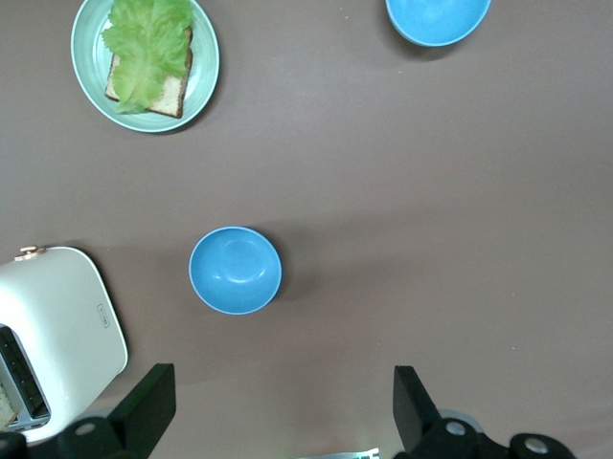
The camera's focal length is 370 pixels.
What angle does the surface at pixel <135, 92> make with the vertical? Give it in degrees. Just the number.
69
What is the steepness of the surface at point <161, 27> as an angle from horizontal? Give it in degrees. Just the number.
5
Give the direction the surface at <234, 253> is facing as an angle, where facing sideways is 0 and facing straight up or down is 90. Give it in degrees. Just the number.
81
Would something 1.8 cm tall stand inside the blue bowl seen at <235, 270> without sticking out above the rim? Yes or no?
Yes
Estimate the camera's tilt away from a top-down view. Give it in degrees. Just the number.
12
